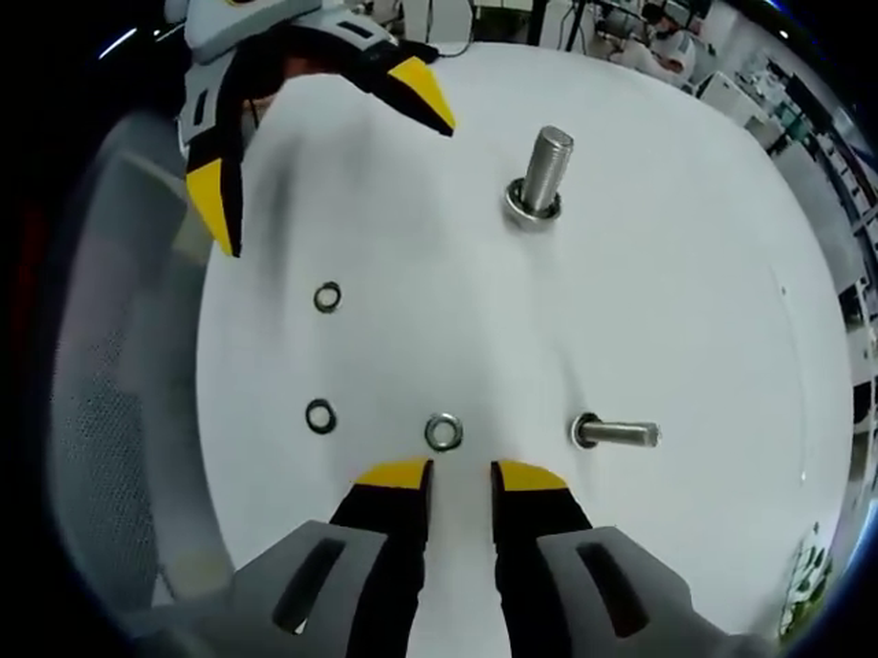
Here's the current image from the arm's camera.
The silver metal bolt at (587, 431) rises 6.1 cm from the work surface.
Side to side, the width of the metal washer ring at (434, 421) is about 1.9 cm.
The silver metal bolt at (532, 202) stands 6.6 cm high.
